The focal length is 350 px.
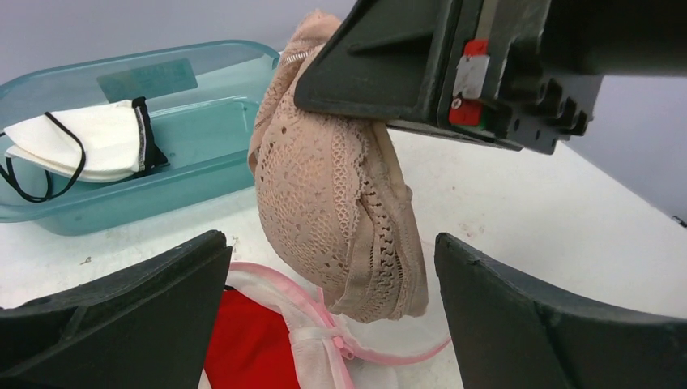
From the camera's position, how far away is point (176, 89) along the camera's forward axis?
522mm

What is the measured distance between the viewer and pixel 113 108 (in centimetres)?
46.2

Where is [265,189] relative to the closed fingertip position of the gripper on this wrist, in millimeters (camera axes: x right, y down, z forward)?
(-30, -21, 14)

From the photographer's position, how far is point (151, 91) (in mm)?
509

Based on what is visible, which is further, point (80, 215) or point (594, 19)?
point (80, 215)

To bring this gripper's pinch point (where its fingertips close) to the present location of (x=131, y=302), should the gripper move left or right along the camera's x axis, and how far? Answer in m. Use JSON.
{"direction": "left", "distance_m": 0.044}

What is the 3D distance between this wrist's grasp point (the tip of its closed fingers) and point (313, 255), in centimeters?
1.1

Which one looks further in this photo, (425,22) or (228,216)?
(228,216)

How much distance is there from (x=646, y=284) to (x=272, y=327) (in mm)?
431

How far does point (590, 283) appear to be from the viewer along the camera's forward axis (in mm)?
402

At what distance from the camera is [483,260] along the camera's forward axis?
0.348 ft

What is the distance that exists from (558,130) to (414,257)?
0.067 meters

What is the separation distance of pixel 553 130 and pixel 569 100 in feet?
0.050

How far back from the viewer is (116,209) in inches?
14.97

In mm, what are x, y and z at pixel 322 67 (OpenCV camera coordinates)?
(-8, -52, 138)

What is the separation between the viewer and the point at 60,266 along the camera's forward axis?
37.5 centimetres

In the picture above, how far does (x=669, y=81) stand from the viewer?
44.8 centimetres

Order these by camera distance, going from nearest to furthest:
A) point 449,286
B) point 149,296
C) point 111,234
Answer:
point 149,296, point 449,286, point 111,234

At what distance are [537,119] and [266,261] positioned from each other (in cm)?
34.2

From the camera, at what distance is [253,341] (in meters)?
0.292

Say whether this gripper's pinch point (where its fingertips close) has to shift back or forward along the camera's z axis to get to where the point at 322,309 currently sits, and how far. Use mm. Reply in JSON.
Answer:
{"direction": "forward", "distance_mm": 166}

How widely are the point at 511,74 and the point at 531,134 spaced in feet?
0.091

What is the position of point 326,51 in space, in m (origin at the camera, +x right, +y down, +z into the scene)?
(-0.006, -0.057, 0.134)

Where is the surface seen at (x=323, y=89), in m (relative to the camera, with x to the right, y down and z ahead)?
(-0.007, -0.042, 0.136)

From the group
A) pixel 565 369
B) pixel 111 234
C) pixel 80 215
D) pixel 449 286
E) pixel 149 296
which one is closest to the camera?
pixel 565 369

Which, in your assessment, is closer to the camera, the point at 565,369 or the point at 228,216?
the point at 565,369

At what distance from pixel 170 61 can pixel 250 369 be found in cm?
43.3
